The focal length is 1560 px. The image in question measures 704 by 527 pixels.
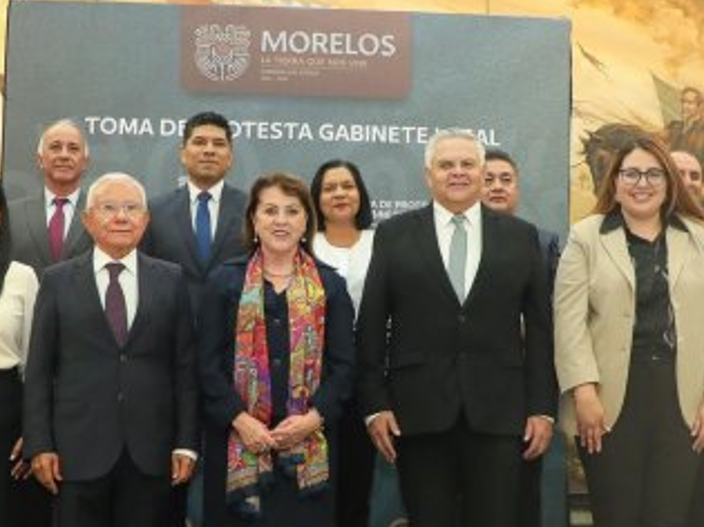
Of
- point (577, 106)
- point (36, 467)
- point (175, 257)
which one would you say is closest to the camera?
point (36, 467)

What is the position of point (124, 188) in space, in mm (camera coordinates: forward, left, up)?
(4053, 590, 193)

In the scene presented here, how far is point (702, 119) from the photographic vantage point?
7749 mm

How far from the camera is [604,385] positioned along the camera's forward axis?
4.14 metres

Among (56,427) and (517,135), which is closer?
(56,427)

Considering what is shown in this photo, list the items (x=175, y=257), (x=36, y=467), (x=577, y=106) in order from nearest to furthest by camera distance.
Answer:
(x=36, y=467), (x=175, y=257), (x=577, y=106)

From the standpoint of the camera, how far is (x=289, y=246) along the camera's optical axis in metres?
3.99

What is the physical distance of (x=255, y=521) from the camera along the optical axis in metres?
3.84

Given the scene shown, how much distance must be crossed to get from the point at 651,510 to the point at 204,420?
1198 millimetres

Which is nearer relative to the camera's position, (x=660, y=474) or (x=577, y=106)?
(x=660, y=474)

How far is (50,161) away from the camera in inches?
182

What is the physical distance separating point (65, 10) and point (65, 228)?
955mm

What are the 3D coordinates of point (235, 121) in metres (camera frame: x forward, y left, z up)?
(5.29, 0.39, 0.47)

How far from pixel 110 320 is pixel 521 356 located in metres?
1.07

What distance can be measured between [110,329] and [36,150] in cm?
139

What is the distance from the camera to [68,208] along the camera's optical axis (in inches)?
183

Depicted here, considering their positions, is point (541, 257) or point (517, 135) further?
point (517, 135)

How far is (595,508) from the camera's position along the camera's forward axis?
4129mm

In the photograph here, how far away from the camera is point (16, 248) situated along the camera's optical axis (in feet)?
15.2

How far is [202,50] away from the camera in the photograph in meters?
5.30

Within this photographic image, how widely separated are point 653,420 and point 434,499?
62cm

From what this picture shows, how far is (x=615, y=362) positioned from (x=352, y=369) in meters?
0.70

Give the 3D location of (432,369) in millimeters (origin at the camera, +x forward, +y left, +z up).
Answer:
(4029, -206, -274)
